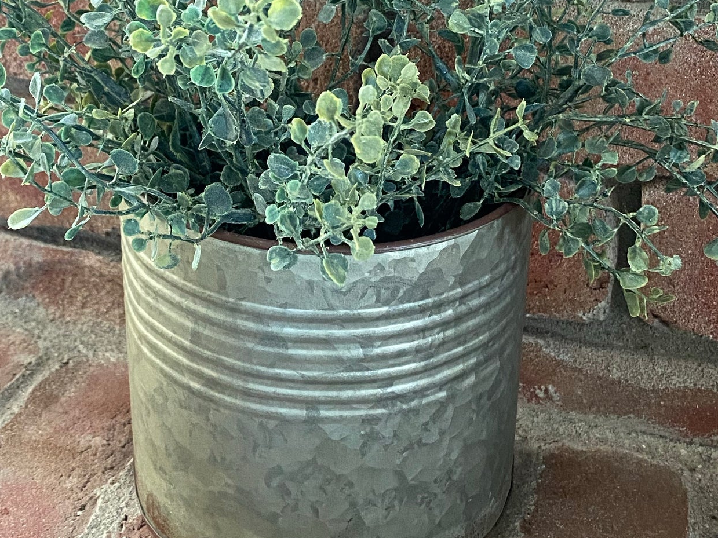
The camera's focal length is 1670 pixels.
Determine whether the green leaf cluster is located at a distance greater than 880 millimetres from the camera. No
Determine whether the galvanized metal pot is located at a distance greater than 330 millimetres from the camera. Yes
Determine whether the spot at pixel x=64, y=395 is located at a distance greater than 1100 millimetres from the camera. No
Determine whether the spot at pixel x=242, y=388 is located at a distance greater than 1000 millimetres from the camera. No
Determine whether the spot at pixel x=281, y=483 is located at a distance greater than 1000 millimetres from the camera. No
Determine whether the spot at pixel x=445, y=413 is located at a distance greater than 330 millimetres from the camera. Yes
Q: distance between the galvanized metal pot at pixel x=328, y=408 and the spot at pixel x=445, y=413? 44 millimetres
